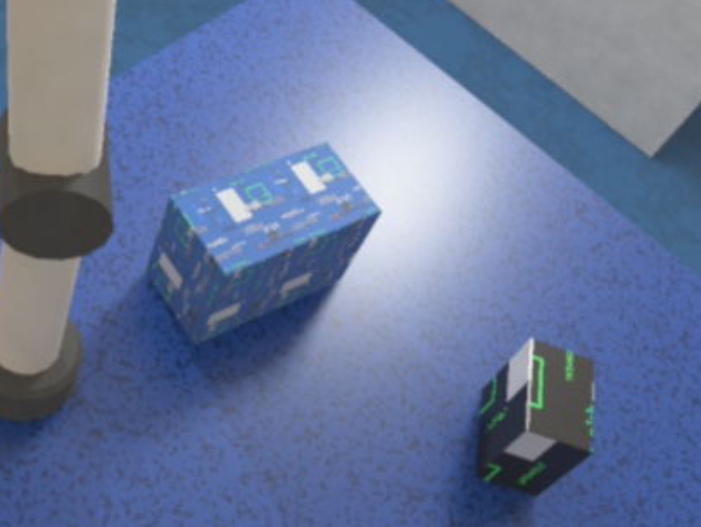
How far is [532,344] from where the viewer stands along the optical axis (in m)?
0.663

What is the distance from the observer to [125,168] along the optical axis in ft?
2.366

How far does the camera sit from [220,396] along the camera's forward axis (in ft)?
2.102

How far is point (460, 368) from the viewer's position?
0.722 meters

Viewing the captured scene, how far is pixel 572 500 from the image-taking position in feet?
2.268

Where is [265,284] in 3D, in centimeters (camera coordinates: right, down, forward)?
(-5.4, 1.3, 64.6)

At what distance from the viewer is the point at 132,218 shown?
69.8 centimetres

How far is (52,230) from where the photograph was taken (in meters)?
0.448

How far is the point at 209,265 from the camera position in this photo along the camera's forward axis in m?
0.607

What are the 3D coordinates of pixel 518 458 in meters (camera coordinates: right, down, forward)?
(0.105, 0.123, 0.648)

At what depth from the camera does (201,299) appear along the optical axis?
0.630m
